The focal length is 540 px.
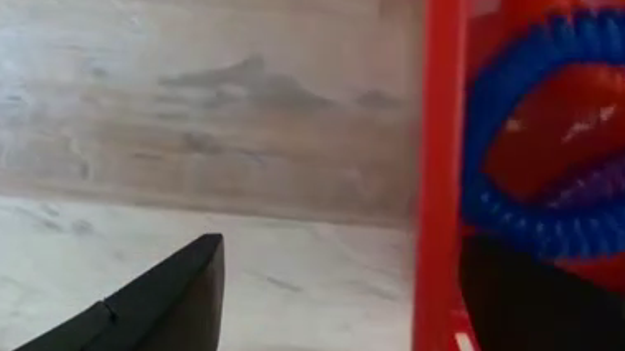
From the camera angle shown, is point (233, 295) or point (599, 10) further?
point (233, 295)

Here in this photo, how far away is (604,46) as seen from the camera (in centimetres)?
10.2

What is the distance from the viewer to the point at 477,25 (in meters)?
0.114

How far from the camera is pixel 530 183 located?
4.74 inches

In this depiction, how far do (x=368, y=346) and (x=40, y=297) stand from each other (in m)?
0.085

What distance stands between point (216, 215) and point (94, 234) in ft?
0.101

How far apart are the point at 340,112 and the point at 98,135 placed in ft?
0.186

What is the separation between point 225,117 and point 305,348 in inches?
2.50

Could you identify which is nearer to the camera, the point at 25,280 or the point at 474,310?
the point at 474,310

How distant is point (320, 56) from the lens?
119 mm

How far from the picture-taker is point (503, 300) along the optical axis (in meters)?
0.090

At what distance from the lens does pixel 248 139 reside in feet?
0.407

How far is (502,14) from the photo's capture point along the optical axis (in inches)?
4.41

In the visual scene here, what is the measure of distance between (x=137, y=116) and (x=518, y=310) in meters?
0.088

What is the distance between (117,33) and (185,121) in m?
0.024

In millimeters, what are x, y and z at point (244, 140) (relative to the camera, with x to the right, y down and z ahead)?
(-16, -8, 124)

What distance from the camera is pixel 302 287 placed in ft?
0.443

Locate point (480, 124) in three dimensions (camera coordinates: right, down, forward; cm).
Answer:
(3.4, -1.0, 10.9)

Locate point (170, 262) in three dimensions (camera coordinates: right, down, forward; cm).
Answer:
(-2.4, 1.5, 8.9)

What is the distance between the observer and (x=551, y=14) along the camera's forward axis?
0.105m
